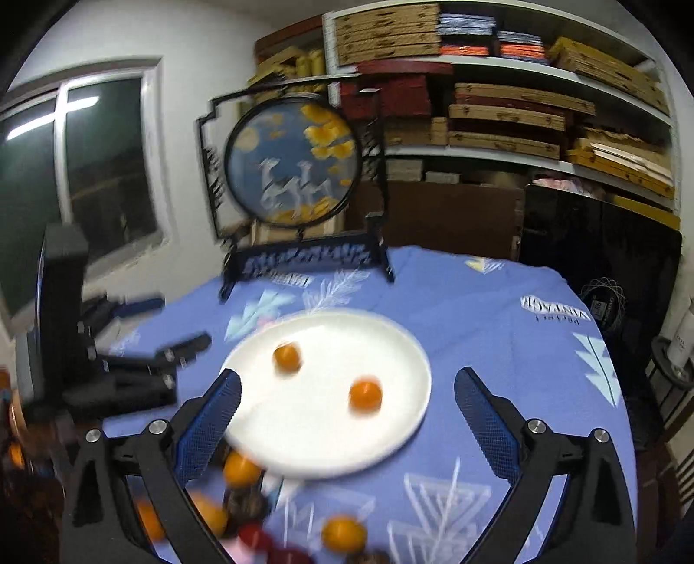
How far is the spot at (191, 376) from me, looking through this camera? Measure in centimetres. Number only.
33.8

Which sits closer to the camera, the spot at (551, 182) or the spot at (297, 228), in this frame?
spot at (297, 228)

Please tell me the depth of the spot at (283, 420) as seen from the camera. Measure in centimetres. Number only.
27.0

